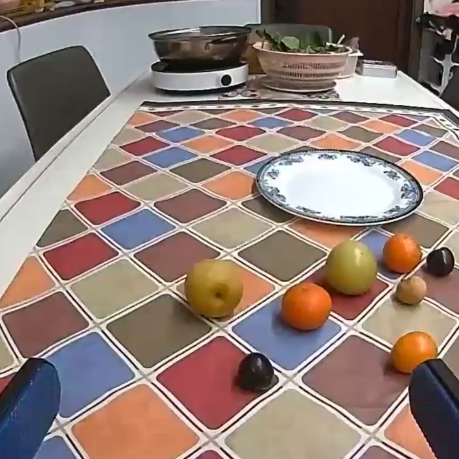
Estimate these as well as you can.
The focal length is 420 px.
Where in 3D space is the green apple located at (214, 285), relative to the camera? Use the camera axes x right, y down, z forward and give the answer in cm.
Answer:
(-1.6, 3.3, 33.3)
